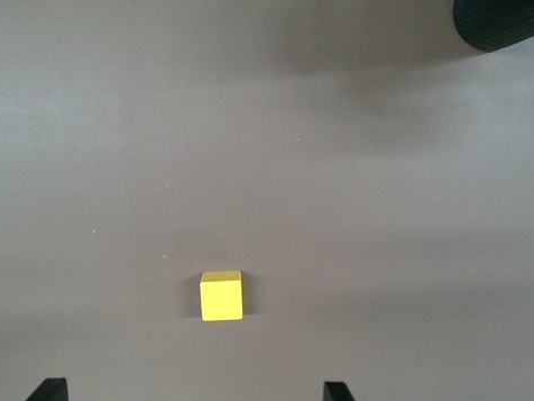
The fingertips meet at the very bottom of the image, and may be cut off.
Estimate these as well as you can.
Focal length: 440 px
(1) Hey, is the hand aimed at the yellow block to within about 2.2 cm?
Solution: no
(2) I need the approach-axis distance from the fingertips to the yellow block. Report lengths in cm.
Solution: 34.4
